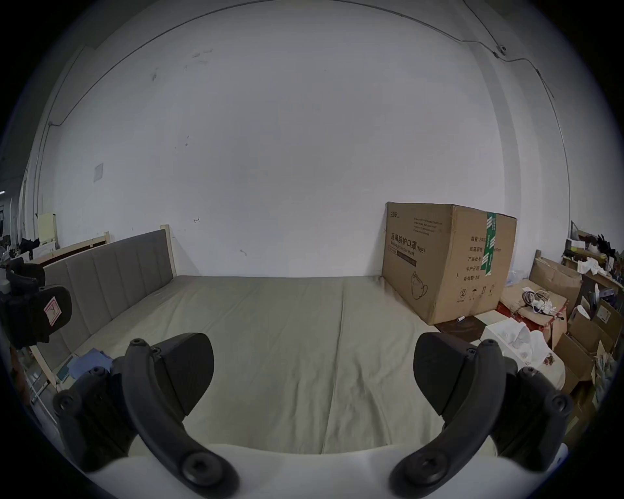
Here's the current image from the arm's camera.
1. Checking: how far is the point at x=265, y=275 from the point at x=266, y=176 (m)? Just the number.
0.626
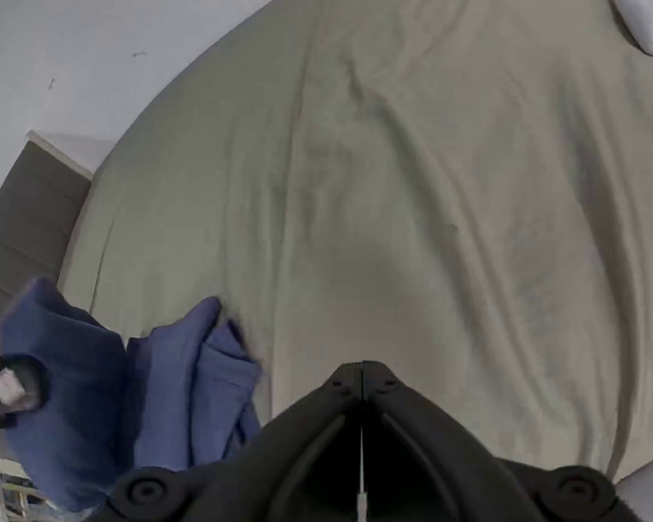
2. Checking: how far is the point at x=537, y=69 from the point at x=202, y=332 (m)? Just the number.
0.362
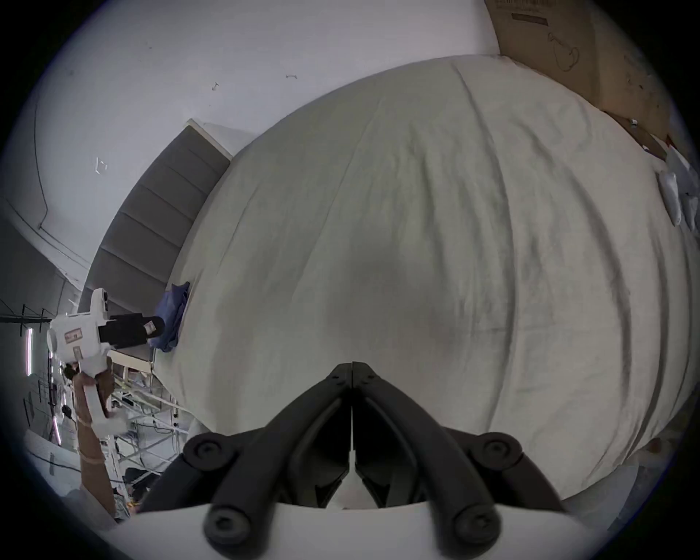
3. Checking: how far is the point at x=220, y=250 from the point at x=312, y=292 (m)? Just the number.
0.318
